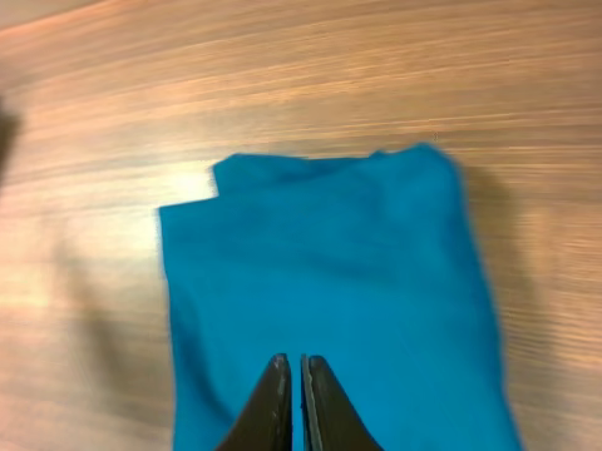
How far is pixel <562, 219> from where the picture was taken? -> Approx. 10.3 inches
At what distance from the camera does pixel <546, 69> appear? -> Approx. 11.4 inches
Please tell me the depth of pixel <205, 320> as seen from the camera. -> Approx. 12.6 inches
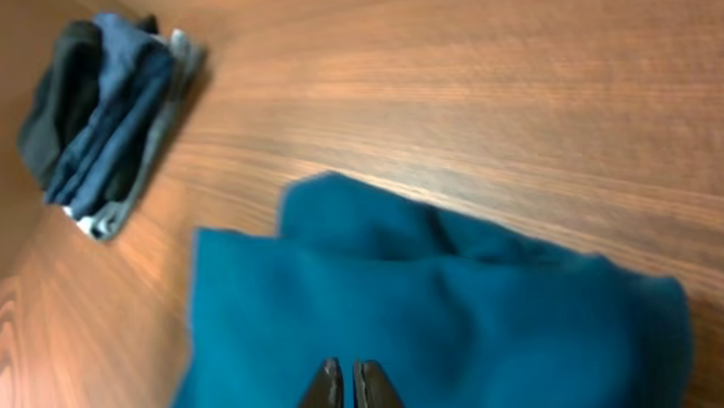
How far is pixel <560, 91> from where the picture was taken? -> Approx. 8.3 inches
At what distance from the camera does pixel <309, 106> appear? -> Approx. 13.9 inches
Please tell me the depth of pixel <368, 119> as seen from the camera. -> Approx. 11.7 inches
